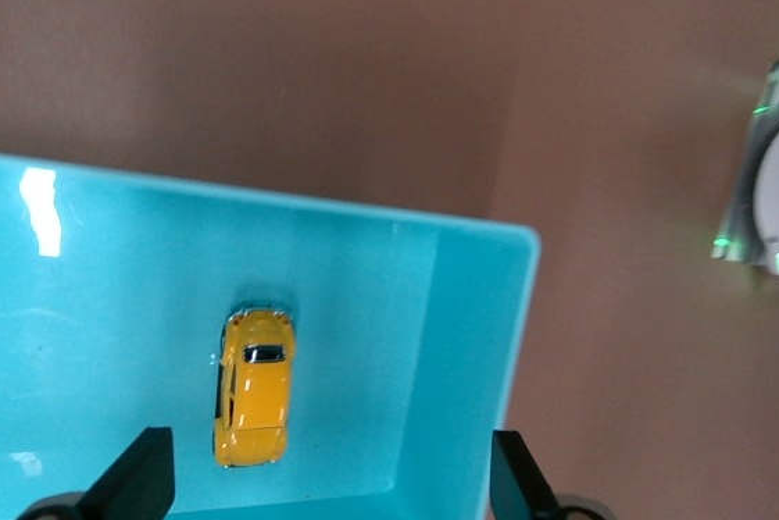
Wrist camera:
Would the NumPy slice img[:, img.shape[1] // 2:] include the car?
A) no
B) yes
A

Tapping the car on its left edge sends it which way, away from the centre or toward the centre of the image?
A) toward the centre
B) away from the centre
A

